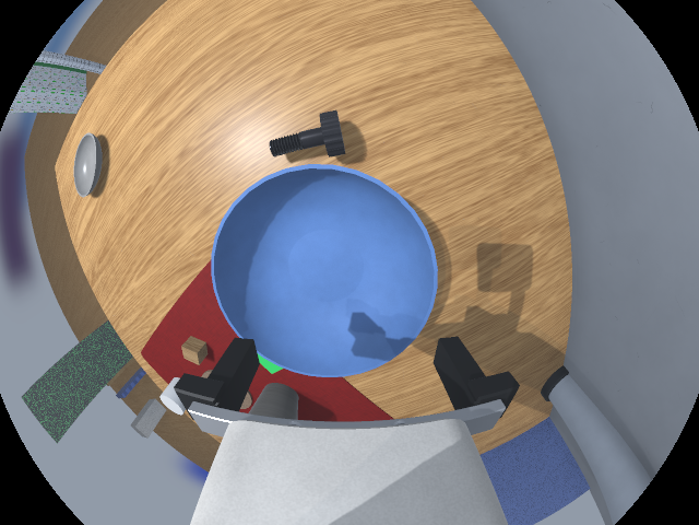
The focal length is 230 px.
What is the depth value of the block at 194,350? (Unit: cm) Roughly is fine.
24 cm.

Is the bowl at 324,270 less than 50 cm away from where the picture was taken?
Yes.

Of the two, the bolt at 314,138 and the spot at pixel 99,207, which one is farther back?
The spot at pixel 99,207.

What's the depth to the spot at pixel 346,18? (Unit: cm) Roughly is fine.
14 cm.

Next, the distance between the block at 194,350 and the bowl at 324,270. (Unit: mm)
209 mm.

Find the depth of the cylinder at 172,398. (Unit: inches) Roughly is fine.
10 in.

